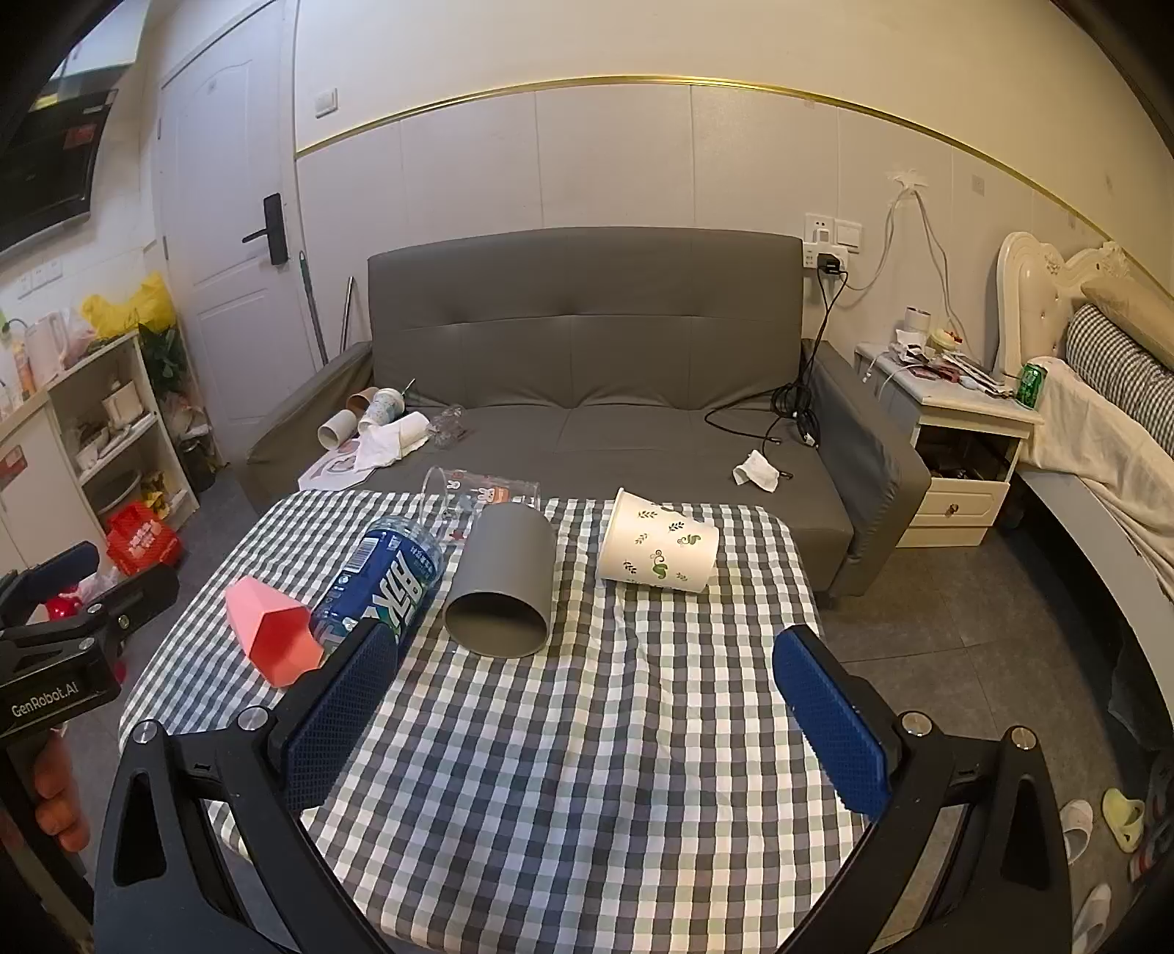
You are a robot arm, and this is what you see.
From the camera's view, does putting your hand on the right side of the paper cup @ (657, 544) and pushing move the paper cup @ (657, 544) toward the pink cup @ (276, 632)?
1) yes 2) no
1
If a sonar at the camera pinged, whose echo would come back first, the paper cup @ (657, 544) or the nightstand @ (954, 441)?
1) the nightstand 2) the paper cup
2
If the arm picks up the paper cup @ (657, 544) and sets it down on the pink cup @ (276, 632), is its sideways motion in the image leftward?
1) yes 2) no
1
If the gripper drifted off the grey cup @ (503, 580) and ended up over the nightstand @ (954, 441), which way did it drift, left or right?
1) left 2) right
2
